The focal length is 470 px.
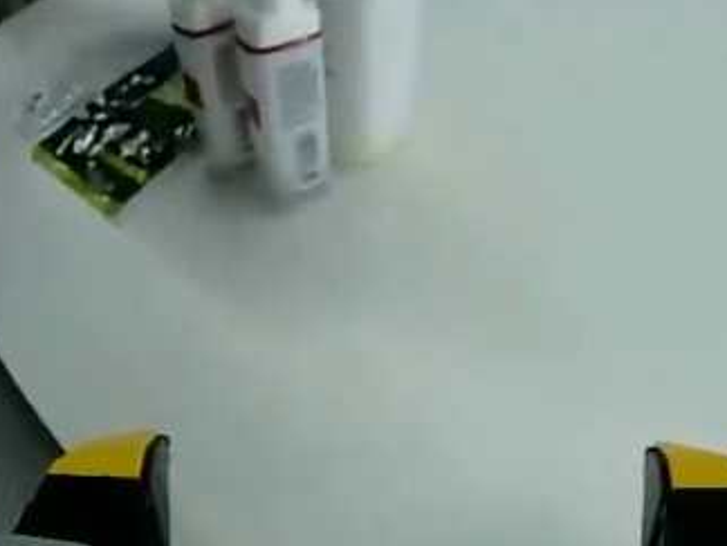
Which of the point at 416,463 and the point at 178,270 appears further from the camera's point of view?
the point at 178,270

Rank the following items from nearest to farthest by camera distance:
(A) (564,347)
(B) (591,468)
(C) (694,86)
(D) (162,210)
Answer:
(B) (591,468) → (A) (564,347) → (D) (162,210) → (C) (694,86)

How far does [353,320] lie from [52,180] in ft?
0.647

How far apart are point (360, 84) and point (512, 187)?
92 mm

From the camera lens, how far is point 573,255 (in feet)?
0.651

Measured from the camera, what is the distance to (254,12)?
5.53 inches

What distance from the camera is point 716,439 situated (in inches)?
5.63

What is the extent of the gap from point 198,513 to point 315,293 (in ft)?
0.316

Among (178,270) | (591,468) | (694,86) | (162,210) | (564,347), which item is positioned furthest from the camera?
(694,86)

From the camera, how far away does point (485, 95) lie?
0.271m

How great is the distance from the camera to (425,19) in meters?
0.339

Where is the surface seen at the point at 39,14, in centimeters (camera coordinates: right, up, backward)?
(-40.2, 29.7, -41.0)

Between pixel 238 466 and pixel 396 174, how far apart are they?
152mm

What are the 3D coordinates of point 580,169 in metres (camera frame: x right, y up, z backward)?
(0.117, 0.054, -0.232)

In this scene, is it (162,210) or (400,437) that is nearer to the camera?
(400,437)

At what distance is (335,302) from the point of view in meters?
0.187

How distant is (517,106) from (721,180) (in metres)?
0.142

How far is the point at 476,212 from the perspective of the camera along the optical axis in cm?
21.4

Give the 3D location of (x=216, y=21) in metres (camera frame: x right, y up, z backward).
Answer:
(-0.058, 0.095, -0.157)

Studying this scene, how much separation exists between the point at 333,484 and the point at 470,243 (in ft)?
0.378

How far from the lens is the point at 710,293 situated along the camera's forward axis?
0.183m

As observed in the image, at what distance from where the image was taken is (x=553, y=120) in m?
0.258

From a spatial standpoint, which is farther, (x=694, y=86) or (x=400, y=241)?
(x=694, y=86)
